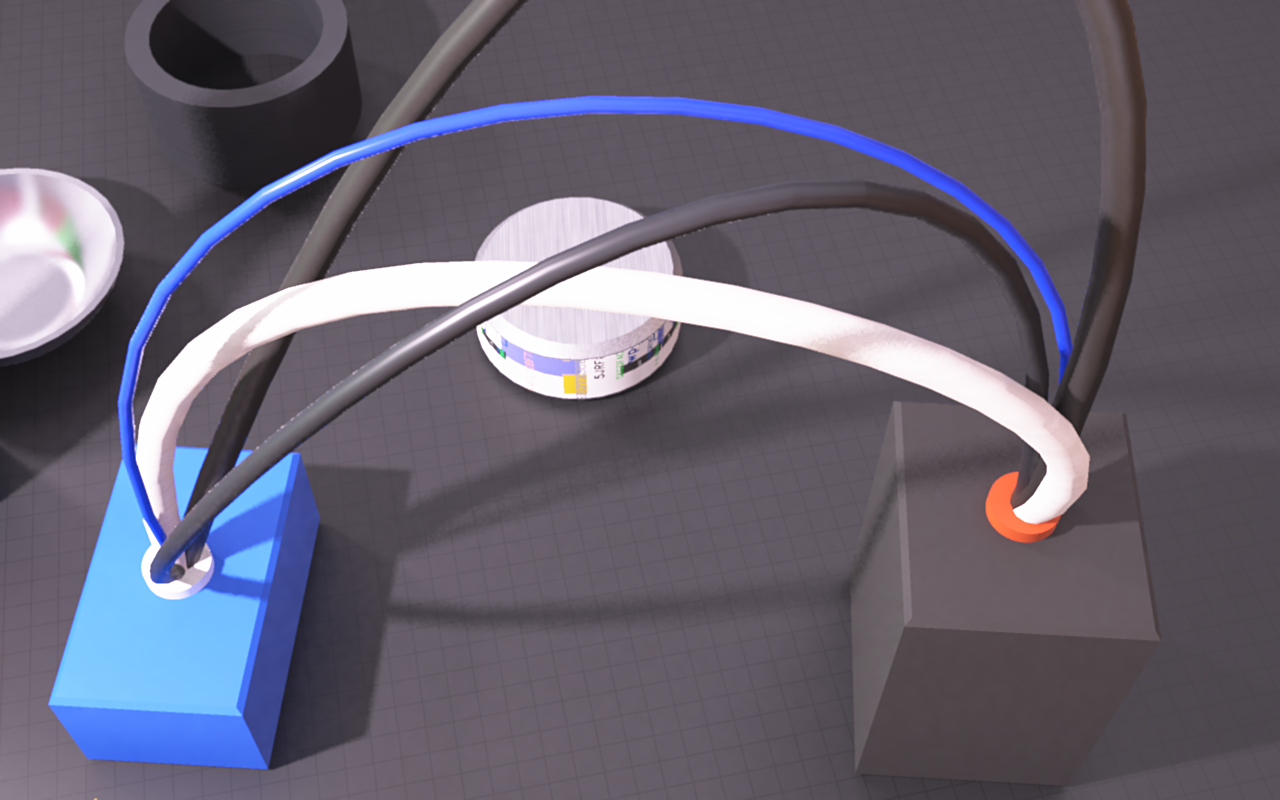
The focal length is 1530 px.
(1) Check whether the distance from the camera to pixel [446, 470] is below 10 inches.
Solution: no
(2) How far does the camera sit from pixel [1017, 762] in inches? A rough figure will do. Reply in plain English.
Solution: Close to 20 inches.
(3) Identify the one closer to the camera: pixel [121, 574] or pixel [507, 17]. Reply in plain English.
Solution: Going with pixel [507, 17].
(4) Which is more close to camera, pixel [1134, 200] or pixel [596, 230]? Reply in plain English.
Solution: That's pixel [1134, 200].
